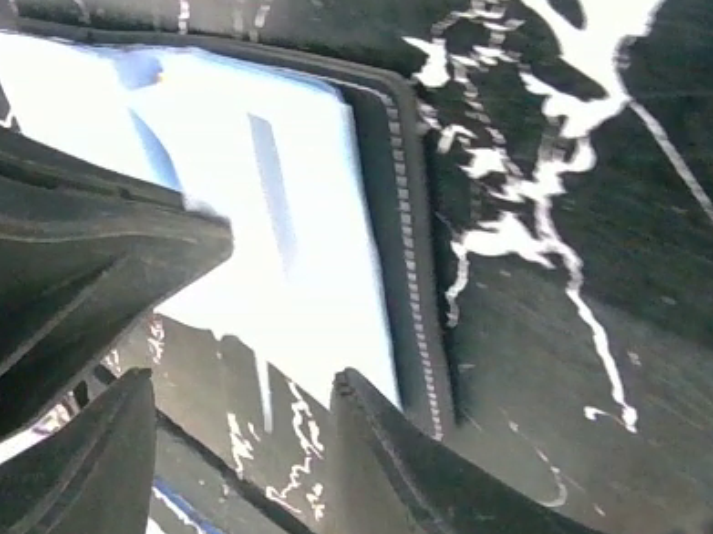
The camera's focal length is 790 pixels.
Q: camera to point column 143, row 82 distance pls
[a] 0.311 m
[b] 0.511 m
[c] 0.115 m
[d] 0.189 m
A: [d] 0.189 m
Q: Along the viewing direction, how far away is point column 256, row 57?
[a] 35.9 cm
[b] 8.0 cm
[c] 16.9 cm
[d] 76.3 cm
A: [c] 16.9 cm
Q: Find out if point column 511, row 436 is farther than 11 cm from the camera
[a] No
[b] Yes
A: [b] Yes
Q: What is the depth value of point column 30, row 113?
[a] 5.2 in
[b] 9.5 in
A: [b] 9.5 in
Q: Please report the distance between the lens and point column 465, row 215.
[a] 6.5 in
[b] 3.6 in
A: [a] 6.5 in
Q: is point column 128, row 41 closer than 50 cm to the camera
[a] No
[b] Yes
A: [b] Yes
